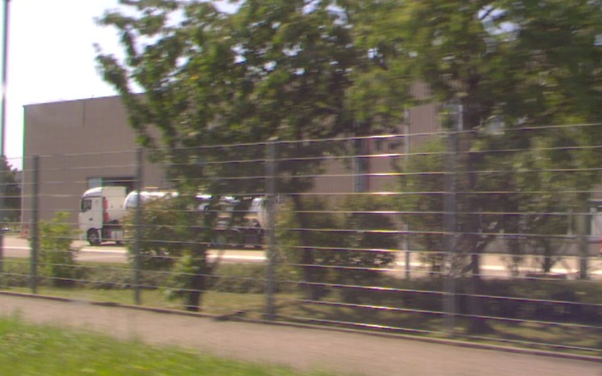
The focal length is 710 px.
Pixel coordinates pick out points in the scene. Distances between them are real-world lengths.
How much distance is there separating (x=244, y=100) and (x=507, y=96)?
4.06 m

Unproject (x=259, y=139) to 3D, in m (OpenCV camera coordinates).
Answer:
(-0.52, -0.63, 9.94)

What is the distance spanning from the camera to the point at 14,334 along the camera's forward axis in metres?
7.50

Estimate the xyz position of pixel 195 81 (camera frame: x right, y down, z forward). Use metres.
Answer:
(-1.37, -1.38, 10.11)

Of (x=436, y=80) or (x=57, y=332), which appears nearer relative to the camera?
(x=57, y=332)

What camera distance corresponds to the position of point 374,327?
9811 millimetres

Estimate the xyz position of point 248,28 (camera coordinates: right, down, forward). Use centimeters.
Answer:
(-76, -237, 1148)

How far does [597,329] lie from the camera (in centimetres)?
860

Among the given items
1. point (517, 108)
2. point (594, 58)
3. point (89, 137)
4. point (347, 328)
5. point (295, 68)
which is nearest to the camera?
point (594, 58)

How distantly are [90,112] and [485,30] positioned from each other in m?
53.2

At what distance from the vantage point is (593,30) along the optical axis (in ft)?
23.9

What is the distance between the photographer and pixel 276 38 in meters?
10.7

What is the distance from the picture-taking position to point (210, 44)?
10.6 metres

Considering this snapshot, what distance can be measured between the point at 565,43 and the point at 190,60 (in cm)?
682

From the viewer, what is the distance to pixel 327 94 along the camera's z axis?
1212 cm

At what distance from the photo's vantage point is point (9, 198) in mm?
12796

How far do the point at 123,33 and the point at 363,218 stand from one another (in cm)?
535

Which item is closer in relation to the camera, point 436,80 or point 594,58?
point 594,58

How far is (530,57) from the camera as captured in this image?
23.6ft

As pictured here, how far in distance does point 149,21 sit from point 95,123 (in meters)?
48.6

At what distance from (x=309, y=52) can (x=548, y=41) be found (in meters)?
4.29

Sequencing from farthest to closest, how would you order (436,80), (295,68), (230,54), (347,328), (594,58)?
(230,54), (295,68), (347,328), (436,80), (594,58)
